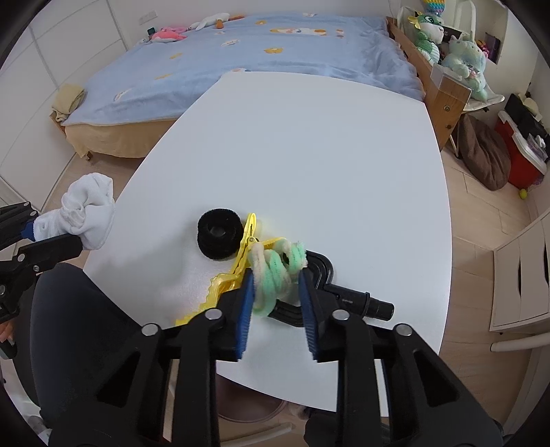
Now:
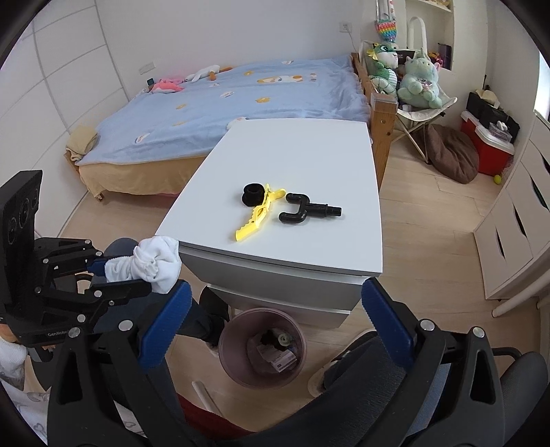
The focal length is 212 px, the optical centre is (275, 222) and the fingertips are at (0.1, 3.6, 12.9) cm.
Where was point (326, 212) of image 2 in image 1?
[366, 310]
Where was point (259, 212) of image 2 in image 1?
[224, 289]
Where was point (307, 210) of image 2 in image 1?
[325, 303]
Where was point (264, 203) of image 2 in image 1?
[237, 262]
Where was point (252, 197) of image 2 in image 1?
[214, 245]
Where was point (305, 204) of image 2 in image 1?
[322, 284]
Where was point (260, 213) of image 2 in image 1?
[225, 290]
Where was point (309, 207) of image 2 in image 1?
[332, 296]
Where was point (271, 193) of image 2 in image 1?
[256, 241]
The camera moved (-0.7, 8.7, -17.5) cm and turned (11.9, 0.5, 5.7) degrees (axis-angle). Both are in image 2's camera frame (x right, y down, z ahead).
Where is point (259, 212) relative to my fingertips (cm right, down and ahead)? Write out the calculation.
Match in image 1: (224, 289)
Lens distortion: small
With the camera's turn undone = (224, 289) rotated by (-11.9, -0.5, -5.7) degrees = (227, 347)
Parallax in y = 347 − 212 = 135 px
Pixels from centre = 347 − 222 = 125 px
Depth = (focal length × move down − pixels from centre × move ahead) ÷ parallax = (212 × 8.7 − 125 × (-17.5)) ÷ 135 = (1844.4 − (-2187.5)) ÷ 135 = 4031.9 ÷ 135 = 29.9 cm
Right of the camera = (x − centre x) × depth ÷ focal length = (259 − 275) × 29.9 ÷ 212 = -2.3 cm
Down from the camera = (y − centre y) × depth ÷ focal length = (212 − 222) × 29.9 ÷ 212 = -1.4 cm
From the fingertips = (right, down, depth) − fingertips = (-2.3, -1.4, 29.9) − (0.1, 3.6, 12.9) = (-2.4, -5.0, 17.0) cm
Between the fingers? no
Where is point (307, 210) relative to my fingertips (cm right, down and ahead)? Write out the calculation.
Match in image 1: (325, 303)
Lens distortion: small
With the camera's turn undone = (325, 303) rotated by (-11.9, -0.5, -5.7) degrees = (339, 352)
Parallax in y = 352 − 210 = 142 px
Pixels from centre = 352 − 222 = 130 px
Depth = (focal length × move down − pixels from centre × move ahead) ÷ parallax = (212 × 8.7 − 130 × (-17.5)) ÷ 142 = (1844.4 − (-2275)) ÷ 142 = 4119.4 ÷ 142 = 29.0 cm
Right of the camera = (x − centre x) × depth ÷ focal length = (307 − 275) × 29.0 ÷ 212 = 4.4 cm
Down from the camera = (y − centre y) × depth ÷ focal length = (210 − 222) × 29.0 ÷ 212 = -1.6 cm
From the fingertips = (right, down, depth) − fingertips = (4.4, -1.6, 29.0) − (0.1, 3.6, 12.9) = (4.3, -5.2, 16.1) cm
Between the fingers? no
